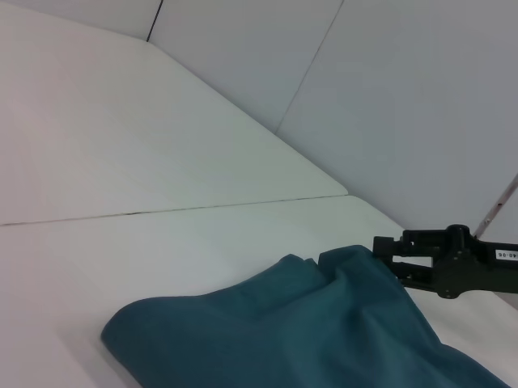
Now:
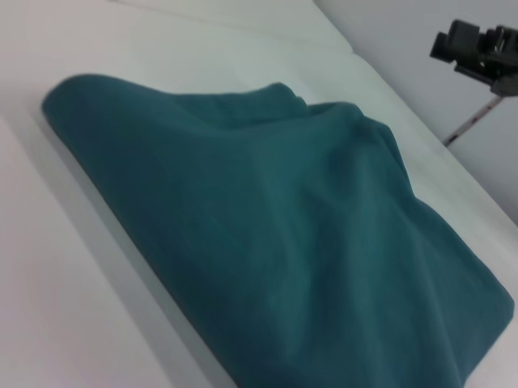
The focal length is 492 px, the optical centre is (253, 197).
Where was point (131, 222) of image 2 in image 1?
out of view
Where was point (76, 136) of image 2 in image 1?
[132, 357]
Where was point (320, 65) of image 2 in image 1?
[321, 217]
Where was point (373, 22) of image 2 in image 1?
[359, 165]
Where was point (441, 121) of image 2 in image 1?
hidden
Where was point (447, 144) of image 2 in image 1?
hidden
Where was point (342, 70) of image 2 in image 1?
[342, 215]
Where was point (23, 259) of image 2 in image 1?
out of view
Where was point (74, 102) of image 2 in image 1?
[128, 328]
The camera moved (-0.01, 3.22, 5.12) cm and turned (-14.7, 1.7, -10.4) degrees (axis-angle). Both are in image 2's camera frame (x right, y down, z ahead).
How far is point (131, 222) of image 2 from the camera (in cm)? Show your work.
Match in image 1: out of view, so can't triangulate
Depth by eye ≈ 22.4 cm
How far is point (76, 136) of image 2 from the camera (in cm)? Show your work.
Match in image 1: (132, 357)
Lens distortion: small
With the camera's turn undone = (132, 357) rotated by (14.7, -1.7, 10.4) degrees = (107, 202)
Disparity in y = 202 - 136 = 66 px
Pixels from centre = 202 - 197 = 5 px
Depth = (focal length · move down - pixels from centre · move ahead) / disparity = (492 · 3.22 - 5 · 5.12) / 66 = (1584.24 - 25.6) / 66 = 1558.64 / 66 = 23.6 cm
